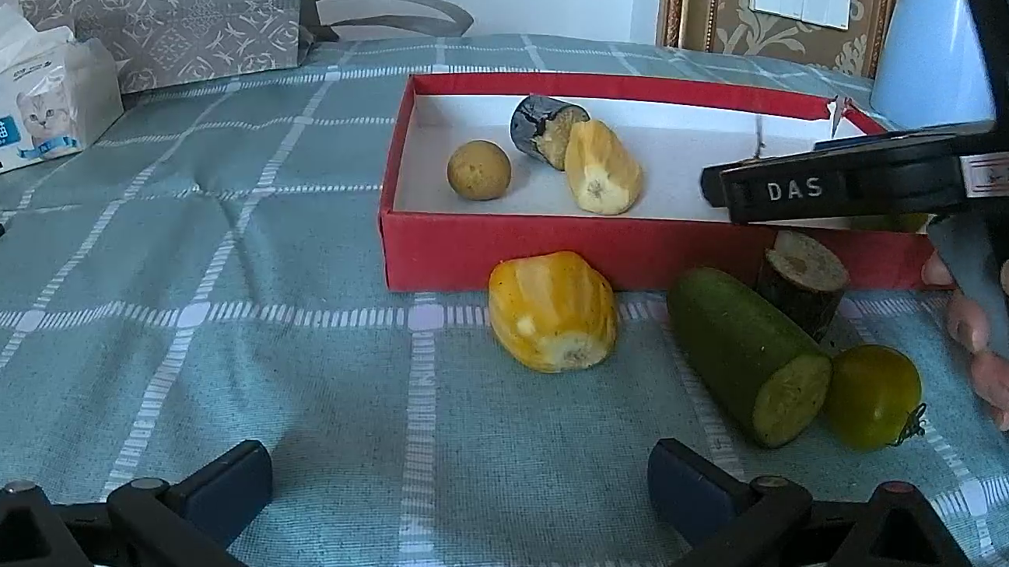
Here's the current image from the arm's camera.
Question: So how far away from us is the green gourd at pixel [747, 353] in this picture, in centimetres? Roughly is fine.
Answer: 16 centimetres

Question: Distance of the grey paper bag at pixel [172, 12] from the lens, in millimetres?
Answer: 422 millimetres

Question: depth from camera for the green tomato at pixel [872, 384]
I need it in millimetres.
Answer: 143 millimetres

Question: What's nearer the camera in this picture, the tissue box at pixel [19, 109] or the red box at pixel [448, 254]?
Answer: the red box

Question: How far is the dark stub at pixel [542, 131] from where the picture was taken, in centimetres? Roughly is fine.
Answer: 28 centimetres

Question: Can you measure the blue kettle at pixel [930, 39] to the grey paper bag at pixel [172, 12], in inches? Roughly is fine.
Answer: 29 inches

